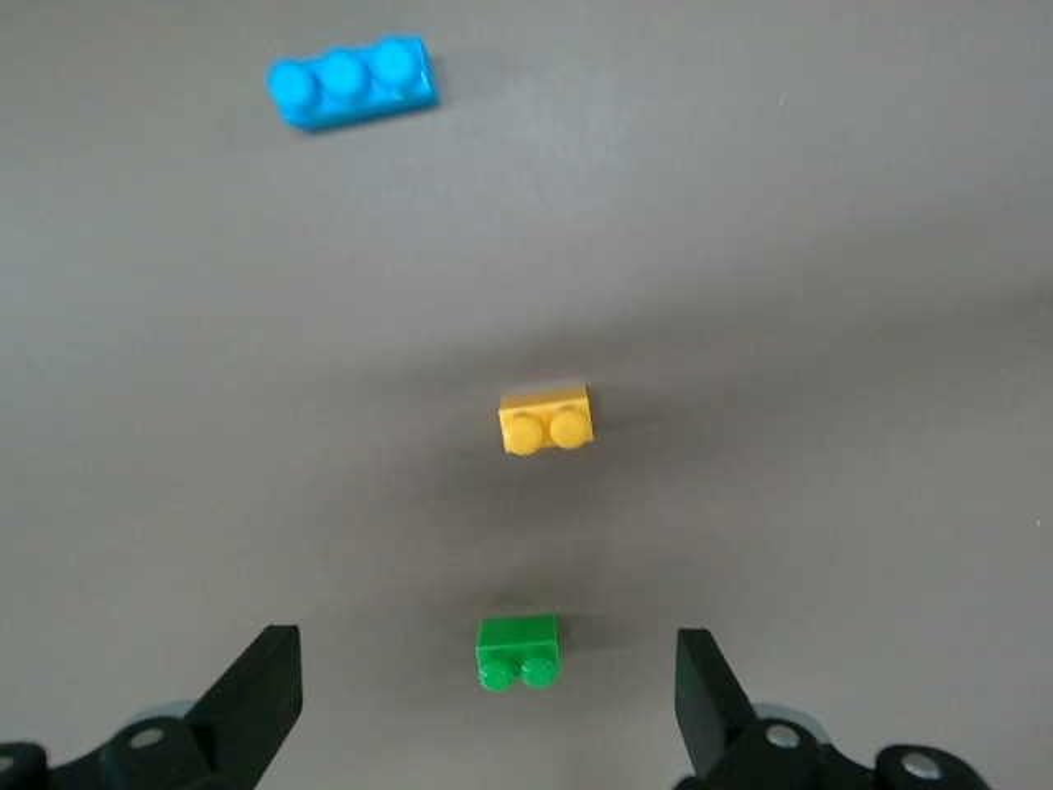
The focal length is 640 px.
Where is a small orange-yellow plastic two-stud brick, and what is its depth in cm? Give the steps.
Pixel: (553, 418)
Opposite edges: (502, 427), (590, 415)
Apparent size = √((590 − 502)² + (427 − 415)²) = 89 px
True size ≈ 6.0 cm
Depth = focal length × true size / apparent size = 640 × 6.0 / 89 = 43.1 cm
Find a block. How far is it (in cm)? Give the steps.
Pixel: (346, 86)
Opposite edges: (275, 101), (429, 67)
Apparent size = √((429 − 275)² + (101 − 67)²) = 158 px
True size ≈ 9.4 cm
Depth = focal length × true size / apparent size = 640 × 9.4 / 158 = 38.1 cm
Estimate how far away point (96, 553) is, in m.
0.510
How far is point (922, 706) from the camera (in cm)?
54.5
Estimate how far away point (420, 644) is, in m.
0.530
